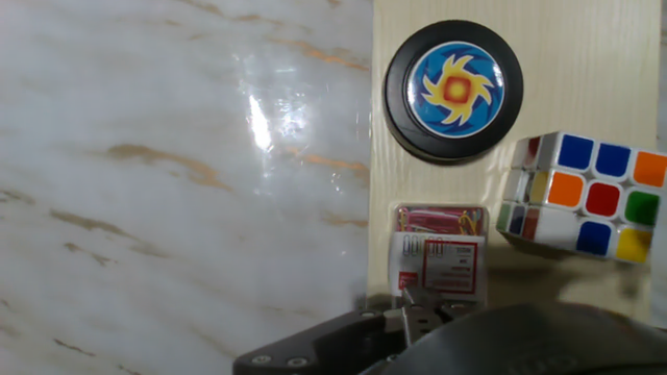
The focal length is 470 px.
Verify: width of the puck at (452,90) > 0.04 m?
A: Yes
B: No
A

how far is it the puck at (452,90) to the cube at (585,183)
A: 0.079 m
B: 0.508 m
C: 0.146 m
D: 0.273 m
A

